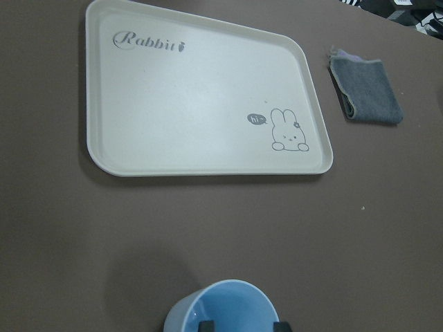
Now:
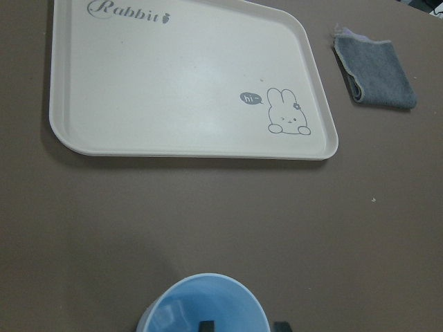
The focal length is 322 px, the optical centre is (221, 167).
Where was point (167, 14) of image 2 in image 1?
[182, 43]
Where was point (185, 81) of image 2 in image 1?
[199, 105]
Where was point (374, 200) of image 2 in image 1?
[363, 208]
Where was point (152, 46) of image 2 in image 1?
[170, 74]
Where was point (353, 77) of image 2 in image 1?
[346, 96]
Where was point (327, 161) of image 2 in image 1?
[323, 174]
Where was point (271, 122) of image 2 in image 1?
[274, 141]
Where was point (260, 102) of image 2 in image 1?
[265, 122]
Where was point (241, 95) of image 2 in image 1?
[248, 116]
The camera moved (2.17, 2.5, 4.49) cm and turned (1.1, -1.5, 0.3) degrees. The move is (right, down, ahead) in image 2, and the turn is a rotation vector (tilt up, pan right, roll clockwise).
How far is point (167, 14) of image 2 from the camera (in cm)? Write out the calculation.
In image 1: (182, 43)
Lens distortion: small
Without the rotation = (182, 43) rotated by (-1.1, 1.5, -0.3) degrees = (190, 51)
Shift in y = 51 - 14 = 37 px
Pixels from centre = 51 - 167 = -116 px
Depth = (focal length * move down - pixels from centre * move ahead) / shift = (322 * 2.5 - (-116) * 4.49) / 37 = (805 - (-520.84)) / 37 = 1325.84 / 37 = 35.8 cm
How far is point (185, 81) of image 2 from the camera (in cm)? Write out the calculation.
In image 1: (199, 105)
Lens distortion: small
Without the rotation = (199, 105) rotated by (-1.1, 1.5, -0.3) degrees = (207, 112)
Shift in y = 112 - 81 = 31 px
Pixels from centre = 112 - 167 = -55 px
Depth = (focal length * move down - pixels from centre * move ahead) / shift = (322 * 2.5 - (-55) * 4.49) / 31 = (805 - (-246.95)) / 31 = 1051.95 / 31 = 33.9 cm
